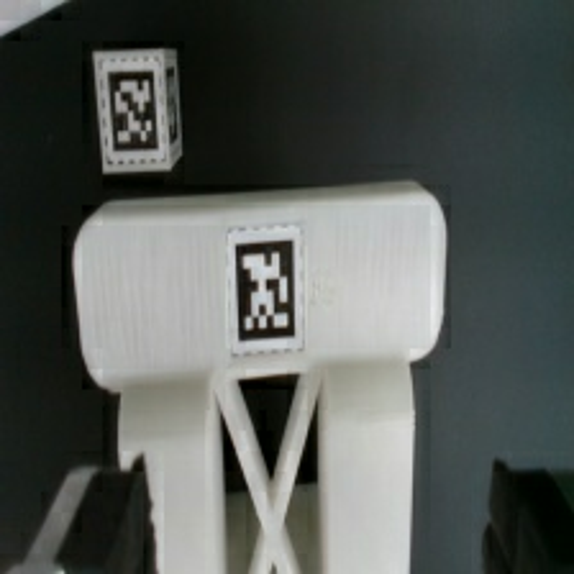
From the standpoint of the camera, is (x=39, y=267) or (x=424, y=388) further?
(x=424, y=388)

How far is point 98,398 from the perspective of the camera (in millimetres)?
236

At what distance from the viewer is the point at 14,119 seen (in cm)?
20.7

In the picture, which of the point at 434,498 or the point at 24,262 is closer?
the point at 24,262

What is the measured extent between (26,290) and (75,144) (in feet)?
0.179

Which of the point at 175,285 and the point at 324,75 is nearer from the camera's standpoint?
the point at 175,285

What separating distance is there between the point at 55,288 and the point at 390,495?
187mm

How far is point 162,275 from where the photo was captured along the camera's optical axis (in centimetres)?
13.5

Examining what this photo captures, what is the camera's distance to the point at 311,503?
0.797ft

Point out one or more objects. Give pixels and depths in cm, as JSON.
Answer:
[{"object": "black-and-white square tag", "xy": [262, 283], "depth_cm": 13.9}, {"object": "small tagged block", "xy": [134, 108], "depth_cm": 18.3}]

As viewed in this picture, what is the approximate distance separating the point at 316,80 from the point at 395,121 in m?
0.046

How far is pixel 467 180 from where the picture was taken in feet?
0.757

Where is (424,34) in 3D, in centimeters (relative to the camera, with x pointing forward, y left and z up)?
(21.6, -7.1, 7.4)

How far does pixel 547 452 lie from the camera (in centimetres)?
26.6

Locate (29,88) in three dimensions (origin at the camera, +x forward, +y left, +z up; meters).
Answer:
(0.205, 0.133, 0.055)

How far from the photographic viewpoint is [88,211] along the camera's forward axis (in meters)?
0.218

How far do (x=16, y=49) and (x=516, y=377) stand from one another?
30.0 centimetres

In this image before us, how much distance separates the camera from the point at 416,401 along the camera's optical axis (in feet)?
0.823
